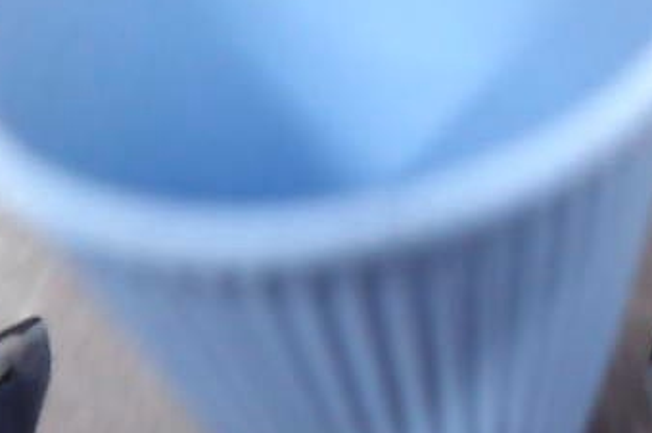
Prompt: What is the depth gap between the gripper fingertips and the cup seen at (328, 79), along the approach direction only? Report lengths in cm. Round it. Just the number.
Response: 2

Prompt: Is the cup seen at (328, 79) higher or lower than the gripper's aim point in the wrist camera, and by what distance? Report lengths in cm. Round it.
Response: up by 4

